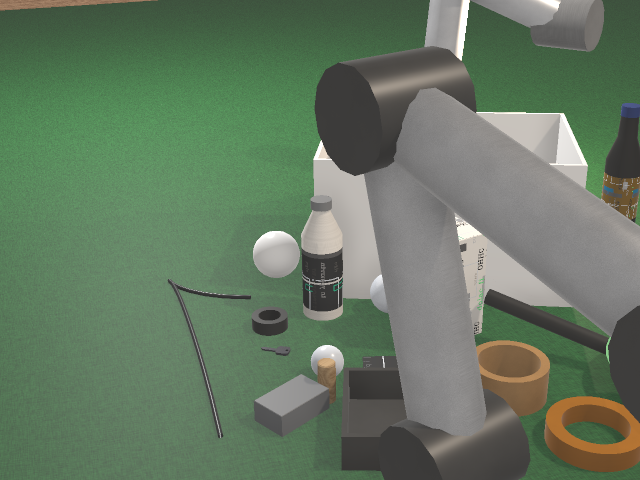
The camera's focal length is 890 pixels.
Between the block at (291, 405) and the ball at (276, 254), the object deeper in the scene is the ball.
From the lens, the bottle at (624, 165) is about 4.8 ft away.
Looking through the camera, point (54, 41) is about 10.5 ft away.
Seen from the camera, point (536, 395) lies at a depth of 3.5 ft.
The estimated depth of point (318, 63) from the camera is 9.2 ft.
Going straight from the ball at (276, 254) to the bottle at (624, 165) covers 1.9 ft.
Seen from the camera, point (278, 390) lies at a depth of 3.5 ft.
